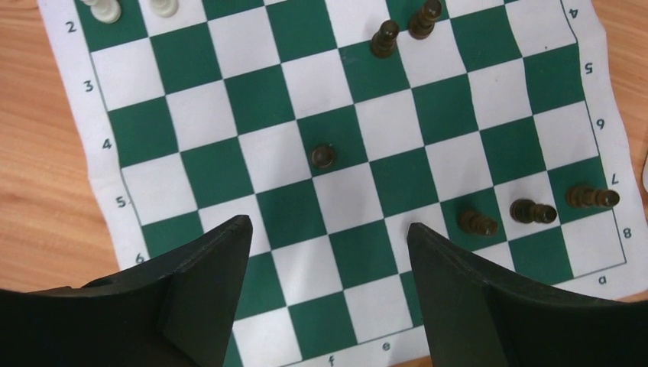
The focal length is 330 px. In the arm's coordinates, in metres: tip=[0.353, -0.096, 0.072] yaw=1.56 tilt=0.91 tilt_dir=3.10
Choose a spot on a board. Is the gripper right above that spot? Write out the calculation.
Board: at (468, 124)
Going straight down, the gripper lands at: (324, 219)
Offset right in the picture ≈ 0.089 m
Offset up in the picture ≈ 0.063 m
Picture right, in the arm's axes = (cos(yaw), sin(yaw)) = (cos(1.56), sin(1.56)) = (0.011, 1.000)
Picture up, in the arm's axes = (-sin(yaw), cos(yaw)) = (-1.000, 0.011)
Move = offset right × picture right + offset up × picture up = 0.089 × (0.011, 1.000) + 0.063 × (-1.000, 0.011) = (-0.062, 0.090) m
Target = tip + move = (0.353, -0.096) + (-0.062, 0.090) = (0.291, -0.006) m
Distance to move = √((-0.062)² + 0.090²) = 0.109 m
Lined up (within 0.02 m)? 0.109 ≥ 0.02, so no
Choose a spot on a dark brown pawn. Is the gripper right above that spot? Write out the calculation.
Dark brown pawn: at (586, 196)
Going straight down, the gripper lands at: (324, 219)
Offset right in the picture ≈ 0.160 m
Offset up in the picture ≈ 0.018 m
Picture right, in the arm's axes = (cos(yaw), sin(yaw)) = (cos(1.56), sin(1.56)) = (0.011, 1.000)
Picture up, in the arm's axes = (-sin(yaw), cos(yaw)) = (-1.000, 0.011)
Move = offset right × picture right + offset up × picture up = 0.160 × (0.011, 1.000) + 0.018 × (-1.000, 0.011) = (-0.016, 0.160) m
Target = tip + move = (0.353, -0.096) + (-0.016, 0.160) = (0.337, 0.064) m
Distance to move = √((-0.016)² + 0.160²) = 0.161 m
Lined up (within 0.02 m)? 0.161 ≥ 0.02, so no
